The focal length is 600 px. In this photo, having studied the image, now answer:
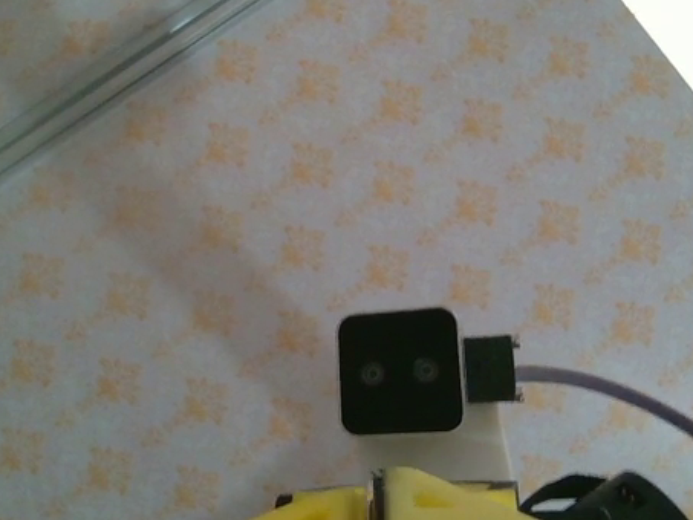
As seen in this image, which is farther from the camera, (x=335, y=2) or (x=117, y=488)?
(x=335, y=2)

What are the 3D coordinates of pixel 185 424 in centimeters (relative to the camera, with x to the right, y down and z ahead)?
(-17.3, 17.7, 64.4)

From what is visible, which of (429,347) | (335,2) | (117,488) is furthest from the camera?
(335,2)

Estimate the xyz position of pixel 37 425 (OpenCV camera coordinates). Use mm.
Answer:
(-329, 177, 639)

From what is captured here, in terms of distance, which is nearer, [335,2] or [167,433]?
[167,433]

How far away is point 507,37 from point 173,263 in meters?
0.453

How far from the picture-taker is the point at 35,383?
2.110ft

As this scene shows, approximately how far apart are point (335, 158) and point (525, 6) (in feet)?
0.923

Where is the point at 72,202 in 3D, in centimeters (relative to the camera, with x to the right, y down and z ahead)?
(-29.7, -6.2, 66.0)

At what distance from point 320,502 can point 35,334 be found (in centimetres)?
65.7

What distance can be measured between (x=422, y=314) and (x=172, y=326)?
1.650 feet

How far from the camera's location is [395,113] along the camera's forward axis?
679 mm

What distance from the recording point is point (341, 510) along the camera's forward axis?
78 millimetres

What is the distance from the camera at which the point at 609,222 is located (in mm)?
671

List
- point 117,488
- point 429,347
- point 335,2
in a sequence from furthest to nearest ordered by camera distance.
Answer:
point 335,2 > point 117,488 > point 429,347

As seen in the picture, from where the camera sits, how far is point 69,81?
25.08 inches

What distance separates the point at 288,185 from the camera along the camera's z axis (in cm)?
67.0

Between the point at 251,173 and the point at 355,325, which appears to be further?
the point at 251,173

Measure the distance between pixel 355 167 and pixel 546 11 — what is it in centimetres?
28.7

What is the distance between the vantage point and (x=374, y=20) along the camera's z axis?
0.687m

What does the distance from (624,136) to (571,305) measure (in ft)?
0.664

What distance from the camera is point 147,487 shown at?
0.637 metres

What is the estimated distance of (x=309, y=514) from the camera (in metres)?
0.078
